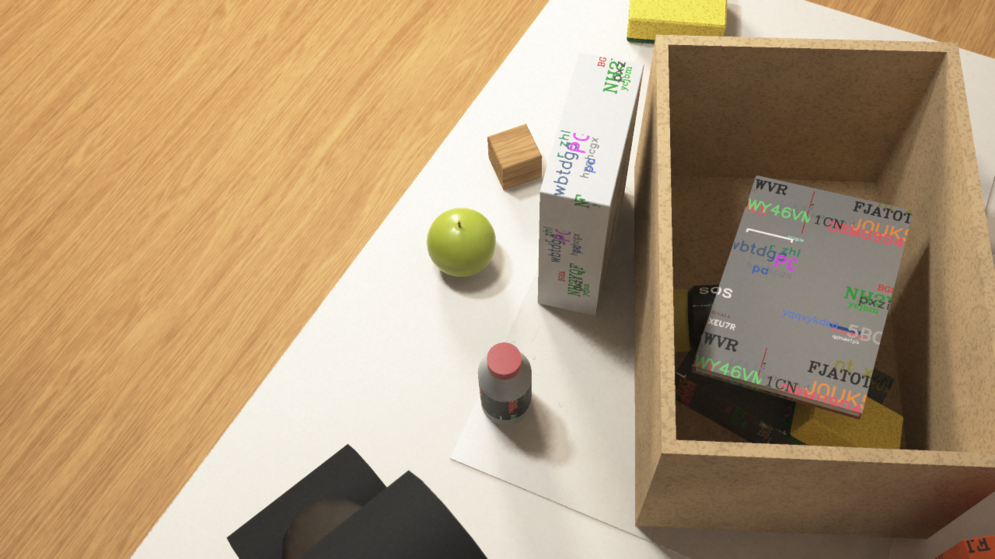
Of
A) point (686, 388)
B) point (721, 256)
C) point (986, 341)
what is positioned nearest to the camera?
point (986, 341)

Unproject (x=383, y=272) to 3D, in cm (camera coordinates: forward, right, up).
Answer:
(112.5, -11.5, 0.7)

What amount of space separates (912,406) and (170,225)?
1.350 m

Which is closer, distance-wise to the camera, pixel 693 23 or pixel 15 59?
pixel 693 23

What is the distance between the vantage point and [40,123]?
6.719 ft

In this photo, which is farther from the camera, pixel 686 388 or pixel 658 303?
pixel 686 388

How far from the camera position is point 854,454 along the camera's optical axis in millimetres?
803

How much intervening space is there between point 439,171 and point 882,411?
50.5 cm

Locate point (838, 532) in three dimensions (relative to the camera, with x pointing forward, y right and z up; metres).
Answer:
(0.987, 0.303, -0.225)

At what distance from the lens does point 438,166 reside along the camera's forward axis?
1.179 metres

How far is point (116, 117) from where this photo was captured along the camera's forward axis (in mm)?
2050

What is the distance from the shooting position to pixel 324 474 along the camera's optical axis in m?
0.858

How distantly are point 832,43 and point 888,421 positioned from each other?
0.330 m

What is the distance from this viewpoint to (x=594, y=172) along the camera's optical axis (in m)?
0.915

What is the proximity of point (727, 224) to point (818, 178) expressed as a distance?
0.363 feet

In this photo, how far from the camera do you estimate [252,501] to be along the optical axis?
102.4cm

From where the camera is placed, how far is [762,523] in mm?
974
